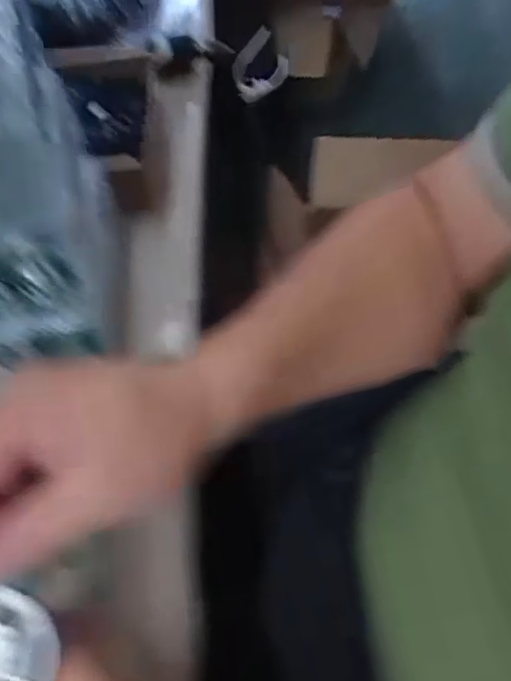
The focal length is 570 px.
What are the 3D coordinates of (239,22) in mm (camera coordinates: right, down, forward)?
(-39, -715, 1273)

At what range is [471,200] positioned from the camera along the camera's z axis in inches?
13.13

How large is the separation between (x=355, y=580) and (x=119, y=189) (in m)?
0.41

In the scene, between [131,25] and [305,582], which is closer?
[305,582]

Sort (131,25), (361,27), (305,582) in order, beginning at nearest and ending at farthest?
(305,582)
(131,25)
(361,27)

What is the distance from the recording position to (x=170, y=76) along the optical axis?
57.0 centimetres

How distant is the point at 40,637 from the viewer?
0.25 metres

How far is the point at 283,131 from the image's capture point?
5.706 feet

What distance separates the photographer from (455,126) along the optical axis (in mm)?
1978

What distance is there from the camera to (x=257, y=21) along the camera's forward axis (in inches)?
50.46

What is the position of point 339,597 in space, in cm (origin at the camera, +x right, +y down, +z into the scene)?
(6.4, 20.2, 45.9)

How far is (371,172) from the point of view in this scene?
1113 millimetres

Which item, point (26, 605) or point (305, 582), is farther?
point (305, 582)

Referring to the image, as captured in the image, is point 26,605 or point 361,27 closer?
point 26,605

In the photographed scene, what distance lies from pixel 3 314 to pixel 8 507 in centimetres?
15.2

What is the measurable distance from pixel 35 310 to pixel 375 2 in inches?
55.11

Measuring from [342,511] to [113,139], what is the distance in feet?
1.28

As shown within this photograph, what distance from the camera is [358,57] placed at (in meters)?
1.55

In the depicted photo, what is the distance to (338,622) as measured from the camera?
0.45m

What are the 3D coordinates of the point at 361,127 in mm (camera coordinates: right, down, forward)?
(343, -701, 1887)

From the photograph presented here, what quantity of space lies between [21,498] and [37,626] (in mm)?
66

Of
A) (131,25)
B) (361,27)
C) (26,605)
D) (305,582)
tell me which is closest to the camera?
(26,605)

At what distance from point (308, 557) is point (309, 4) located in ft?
4.20
